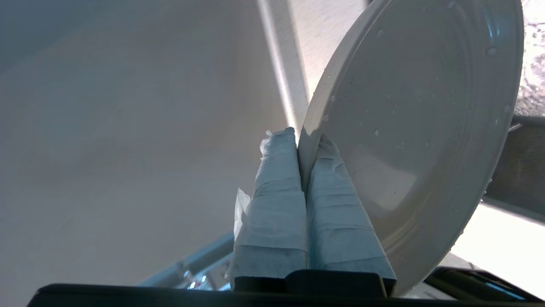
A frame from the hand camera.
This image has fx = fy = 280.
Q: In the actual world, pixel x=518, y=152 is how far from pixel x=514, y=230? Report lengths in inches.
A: 5 in
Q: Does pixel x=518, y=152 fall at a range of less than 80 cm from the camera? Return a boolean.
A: True
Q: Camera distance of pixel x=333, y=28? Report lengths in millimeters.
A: 383 mm
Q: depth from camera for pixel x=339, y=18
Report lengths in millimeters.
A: 366 mm
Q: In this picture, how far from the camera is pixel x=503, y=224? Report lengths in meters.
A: 0.30 m
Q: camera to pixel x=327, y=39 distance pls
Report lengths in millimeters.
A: 399 mm
